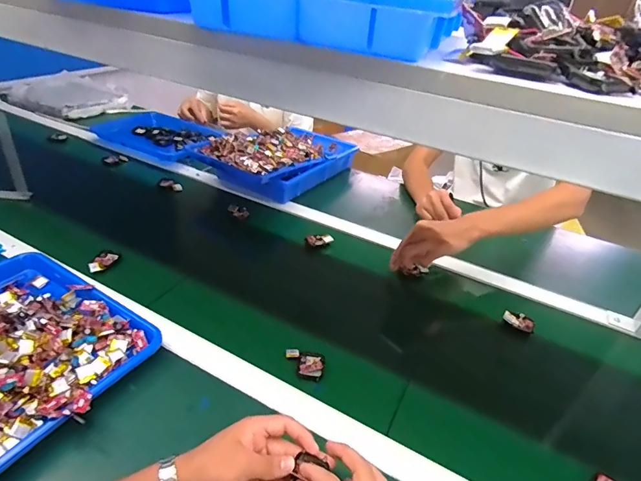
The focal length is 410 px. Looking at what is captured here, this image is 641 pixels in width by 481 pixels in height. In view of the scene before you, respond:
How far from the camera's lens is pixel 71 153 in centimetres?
117.6

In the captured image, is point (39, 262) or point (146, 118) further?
point (146, 118)

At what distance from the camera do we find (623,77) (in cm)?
25.4

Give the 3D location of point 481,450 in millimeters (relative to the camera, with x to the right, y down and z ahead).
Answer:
(206, 268, 519)

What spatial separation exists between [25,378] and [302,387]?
0.33 meters

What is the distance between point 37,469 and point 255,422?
0.795 feet

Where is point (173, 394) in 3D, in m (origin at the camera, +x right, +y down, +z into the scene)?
(-0.181, 0.190, 0.500)

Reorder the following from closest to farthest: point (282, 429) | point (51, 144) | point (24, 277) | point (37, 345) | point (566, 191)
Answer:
point (282, 429) → point (37, 345) → point (24, 277) → point (566, 191) → point (51, 144)

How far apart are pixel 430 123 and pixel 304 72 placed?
0.374 feet

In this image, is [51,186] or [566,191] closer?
[566,191]

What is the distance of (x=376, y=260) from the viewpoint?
82.8 cm

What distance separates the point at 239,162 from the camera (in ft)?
2.86

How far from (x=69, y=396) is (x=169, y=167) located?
2.289 feet

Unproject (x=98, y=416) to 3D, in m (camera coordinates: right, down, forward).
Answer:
(-0.257, 0.203, 0.469)

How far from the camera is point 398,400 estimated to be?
545 mm

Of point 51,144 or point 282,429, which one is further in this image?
point 51,144

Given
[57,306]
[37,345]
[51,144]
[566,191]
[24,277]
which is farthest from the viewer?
[51,144]

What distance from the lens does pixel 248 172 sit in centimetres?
85.7

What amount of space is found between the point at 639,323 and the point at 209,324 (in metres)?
0.73

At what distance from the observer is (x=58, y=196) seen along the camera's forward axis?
44.45 inches

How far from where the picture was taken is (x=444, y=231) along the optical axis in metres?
0.69

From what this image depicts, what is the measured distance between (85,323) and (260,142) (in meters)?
0.55

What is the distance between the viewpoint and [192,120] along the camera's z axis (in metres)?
1.29
